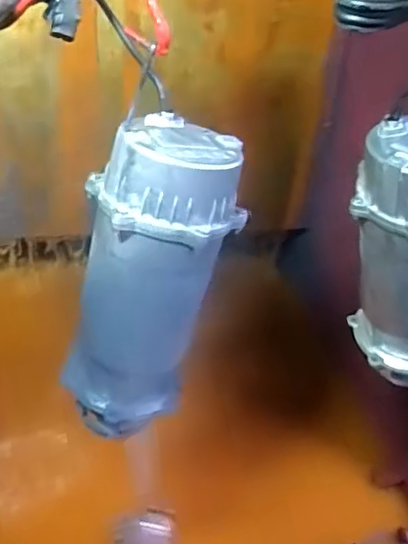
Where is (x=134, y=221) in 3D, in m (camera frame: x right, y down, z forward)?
(-0.069, -0.052, 0.611)

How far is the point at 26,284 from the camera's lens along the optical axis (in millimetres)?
1805

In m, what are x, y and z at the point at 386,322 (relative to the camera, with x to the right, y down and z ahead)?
(0.237, 0.059, 0.855)

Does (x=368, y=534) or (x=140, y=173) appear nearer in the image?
(x=140, y=173)

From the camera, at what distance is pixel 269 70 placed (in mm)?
1341

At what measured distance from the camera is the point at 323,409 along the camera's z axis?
144.6 centimetres

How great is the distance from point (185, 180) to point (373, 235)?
0.278 m

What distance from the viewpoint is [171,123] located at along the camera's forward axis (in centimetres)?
65.8

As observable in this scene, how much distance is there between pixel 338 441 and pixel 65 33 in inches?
43.55

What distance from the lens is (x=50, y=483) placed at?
1.260 meters

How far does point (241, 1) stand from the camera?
4.210 feet

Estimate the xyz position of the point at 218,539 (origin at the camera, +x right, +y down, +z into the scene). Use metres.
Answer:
(0.023, 0.476, 1.261)

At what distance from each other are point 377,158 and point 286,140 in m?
0.788

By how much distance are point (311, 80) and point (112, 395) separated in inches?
35.82

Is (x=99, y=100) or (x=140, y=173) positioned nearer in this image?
(x=140, y=173)

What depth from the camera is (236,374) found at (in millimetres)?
1528

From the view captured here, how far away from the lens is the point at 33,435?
4.302 feet

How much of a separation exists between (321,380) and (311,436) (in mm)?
125

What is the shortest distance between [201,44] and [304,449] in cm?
88.4

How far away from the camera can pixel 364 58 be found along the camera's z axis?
55.17 inches
